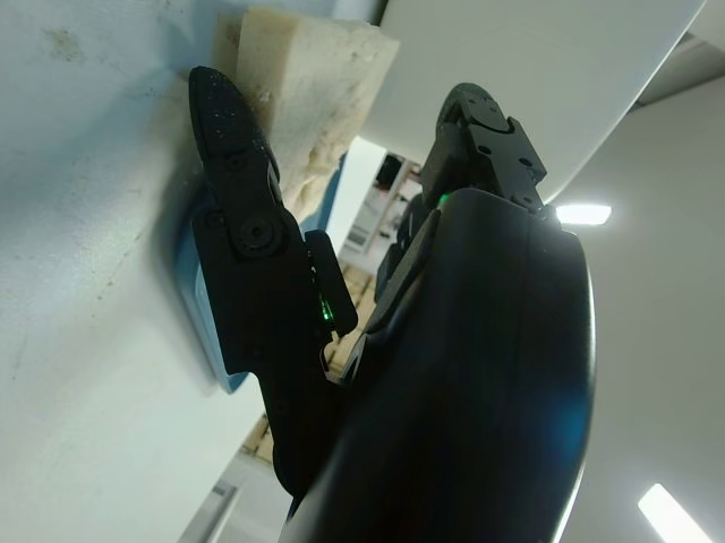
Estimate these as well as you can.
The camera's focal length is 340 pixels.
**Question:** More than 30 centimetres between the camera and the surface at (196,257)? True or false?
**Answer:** False

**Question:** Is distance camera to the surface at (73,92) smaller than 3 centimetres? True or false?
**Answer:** False

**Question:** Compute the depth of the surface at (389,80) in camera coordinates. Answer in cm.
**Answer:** 22.4 centimetres, roughly.

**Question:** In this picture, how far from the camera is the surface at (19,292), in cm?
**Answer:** About 8.0 centimetres from the camera.

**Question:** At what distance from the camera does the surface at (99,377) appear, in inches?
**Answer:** The surface at (99,377) sits about 5.0 inches away.

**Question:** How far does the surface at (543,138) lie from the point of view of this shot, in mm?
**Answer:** Looks like 223 millimetres.

